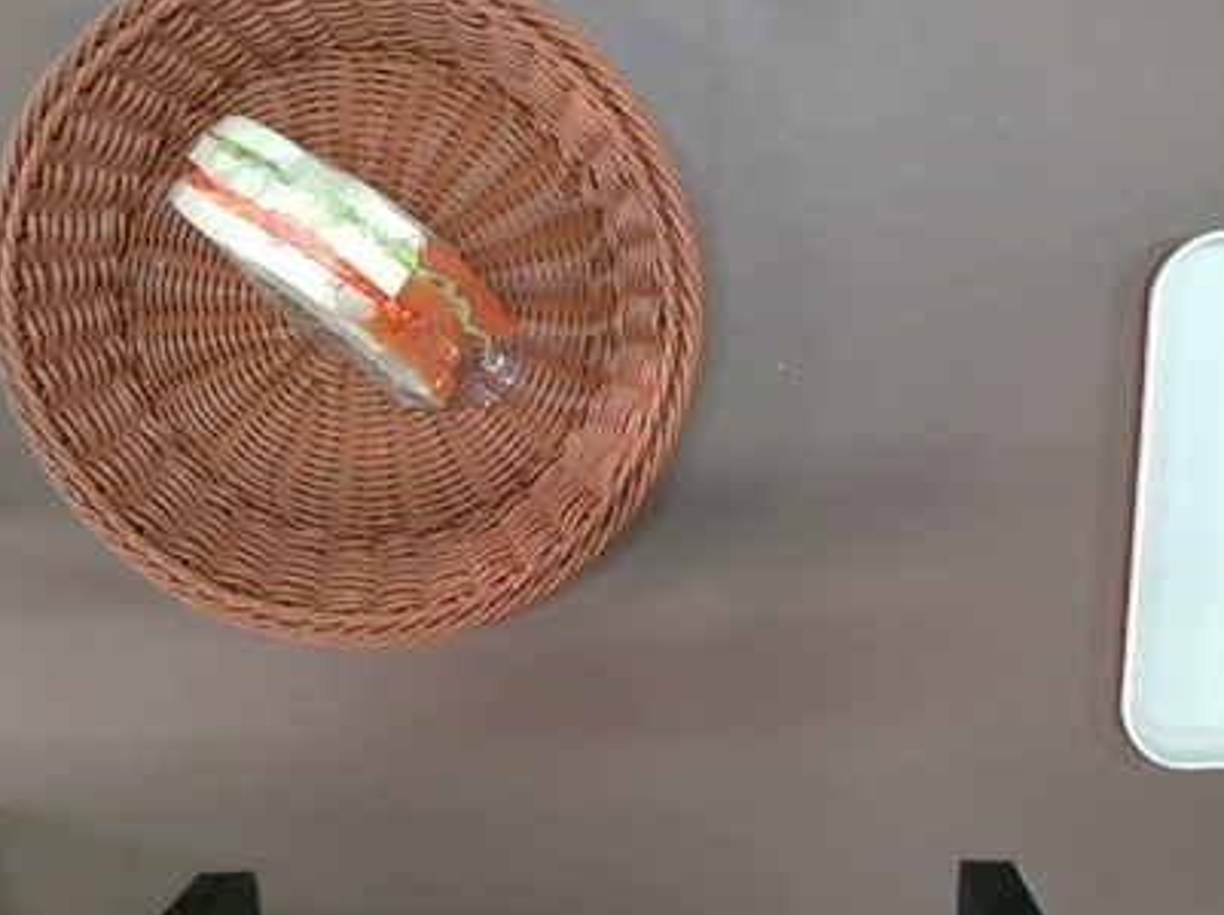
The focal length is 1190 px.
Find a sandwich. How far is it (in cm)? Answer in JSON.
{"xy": [340, 257], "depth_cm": 43.2}
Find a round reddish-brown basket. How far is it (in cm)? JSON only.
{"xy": [105, 468], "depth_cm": 51.2}
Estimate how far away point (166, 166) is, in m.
0.52
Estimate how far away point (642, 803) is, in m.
0.59
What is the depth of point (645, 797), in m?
0.59
